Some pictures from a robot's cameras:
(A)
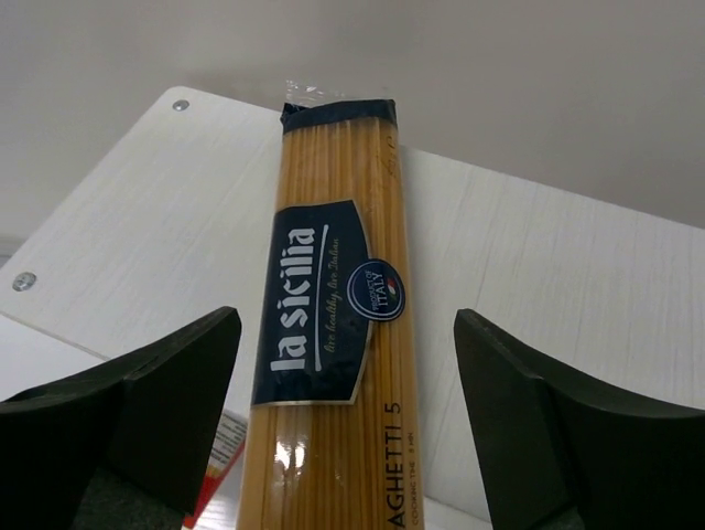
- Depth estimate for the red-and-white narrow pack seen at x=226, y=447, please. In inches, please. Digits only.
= 17.2
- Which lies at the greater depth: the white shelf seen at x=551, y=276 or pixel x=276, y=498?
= white shelf seen at x=551, y=276
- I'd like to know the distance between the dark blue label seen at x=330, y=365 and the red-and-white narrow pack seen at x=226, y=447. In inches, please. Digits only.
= 12.5
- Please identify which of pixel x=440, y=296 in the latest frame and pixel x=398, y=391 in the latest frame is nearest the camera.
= pixel x=398, y=391 in the latest frame
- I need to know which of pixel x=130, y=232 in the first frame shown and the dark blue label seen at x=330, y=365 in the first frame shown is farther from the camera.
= pixel x=130, y=232 in the first frame shown
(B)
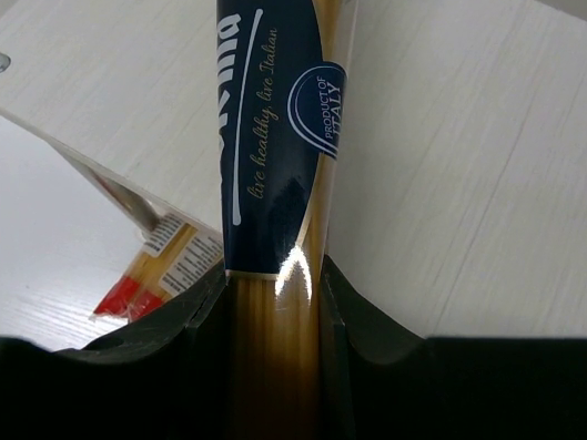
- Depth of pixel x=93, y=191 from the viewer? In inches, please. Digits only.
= 22.4
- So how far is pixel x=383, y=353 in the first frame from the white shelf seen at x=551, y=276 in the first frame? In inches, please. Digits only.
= 4.6
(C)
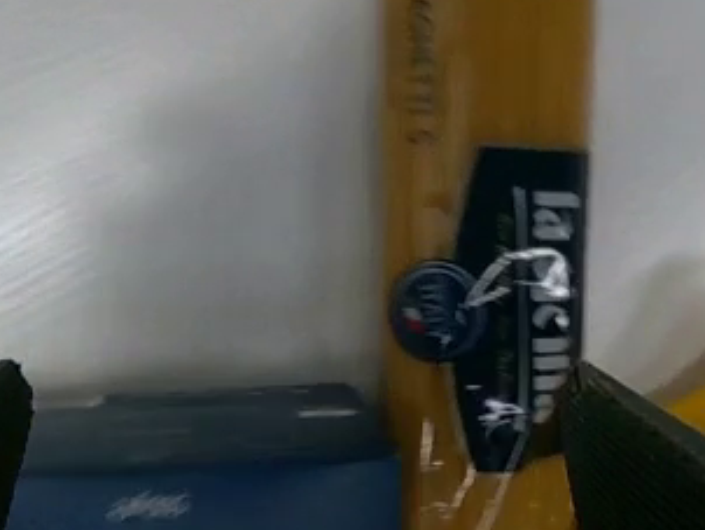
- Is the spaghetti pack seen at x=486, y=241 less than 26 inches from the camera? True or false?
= True
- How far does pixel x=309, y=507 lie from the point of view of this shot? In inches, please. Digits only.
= 9.8
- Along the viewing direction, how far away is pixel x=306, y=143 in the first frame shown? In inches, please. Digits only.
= 9.8
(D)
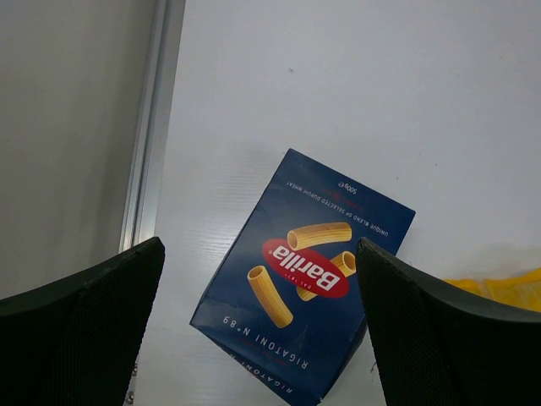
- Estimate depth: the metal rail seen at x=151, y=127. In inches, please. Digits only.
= 16.9
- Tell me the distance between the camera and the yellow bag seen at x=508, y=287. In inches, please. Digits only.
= 13.0
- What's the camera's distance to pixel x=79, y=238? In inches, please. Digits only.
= 15.5
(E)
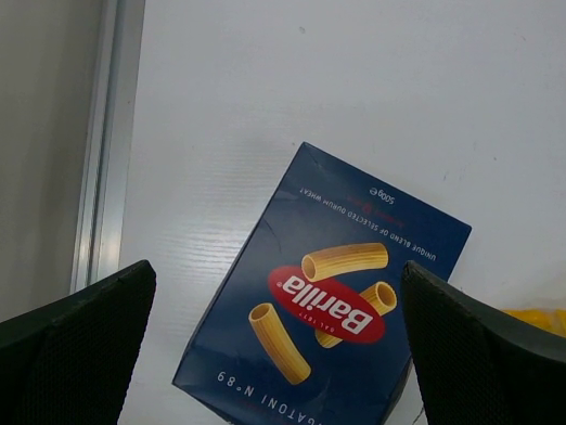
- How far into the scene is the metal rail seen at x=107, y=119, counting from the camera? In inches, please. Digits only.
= 15.9
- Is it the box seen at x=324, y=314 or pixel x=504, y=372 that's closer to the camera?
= pixel x=504, y=372
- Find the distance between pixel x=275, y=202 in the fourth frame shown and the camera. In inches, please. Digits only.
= 12.4
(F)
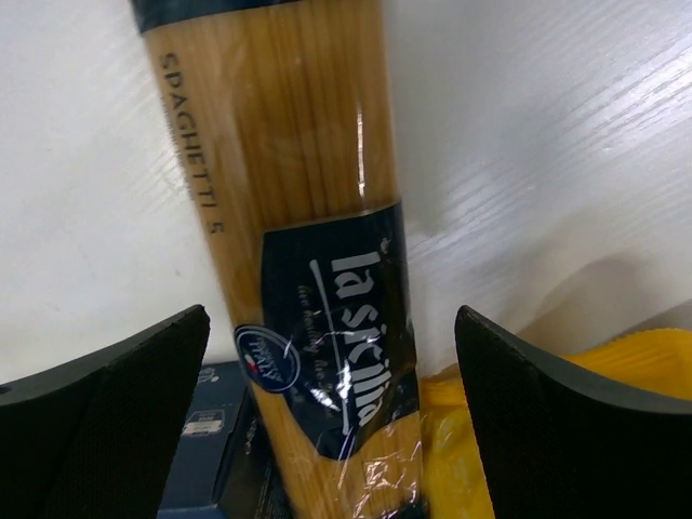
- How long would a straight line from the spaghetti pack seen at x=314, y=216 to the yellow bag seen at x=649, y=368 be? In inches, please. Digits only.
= 4.7
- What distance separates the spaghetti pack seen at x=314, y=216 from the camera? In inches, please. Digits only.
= 5.5
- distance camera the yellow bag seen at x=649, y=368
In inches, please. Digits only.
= 5.4
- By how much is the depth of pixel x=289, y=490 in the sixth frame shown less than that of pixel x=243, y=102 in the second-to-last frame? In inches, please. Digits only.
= 7.9
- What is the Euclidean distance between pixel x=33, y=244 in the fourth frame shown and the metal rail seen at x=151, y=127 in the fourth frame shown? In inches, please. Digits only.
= 7.7
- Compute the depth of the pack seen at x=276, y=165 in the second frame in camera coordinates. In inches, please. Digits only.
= 4.9
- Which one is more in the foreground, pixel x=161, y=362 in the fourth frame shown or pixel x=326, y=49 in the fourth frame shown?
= pixel x=161, y=362 in the fourth frame shown
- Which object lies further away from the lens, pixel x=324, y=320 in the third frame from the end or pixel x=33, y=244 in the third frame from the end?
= pixel x=33, y=244 in the third frame from the end
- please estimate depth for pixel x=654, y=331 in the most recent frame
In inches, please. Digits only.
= 5.5
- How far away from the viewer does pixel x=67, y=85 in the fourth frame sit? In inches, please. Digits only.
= 15.9
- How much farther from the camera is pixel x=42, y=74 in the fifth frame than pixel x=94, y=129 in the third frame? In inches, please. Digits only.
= 3.8
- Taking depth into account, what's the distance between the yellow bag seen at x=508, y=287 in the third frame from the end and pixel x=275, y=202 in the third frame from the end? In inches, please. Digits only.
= 9.8
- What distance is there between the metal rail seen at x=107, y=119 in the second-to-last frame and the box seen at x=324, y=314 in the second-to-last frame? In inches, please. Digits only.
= 10.8
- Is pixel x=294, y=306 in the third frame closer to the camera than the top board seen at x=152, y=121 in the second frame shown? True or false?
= False
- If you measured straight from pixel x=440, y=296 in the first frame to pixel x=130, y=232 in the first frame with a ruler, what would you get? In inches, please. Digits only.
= 7.3
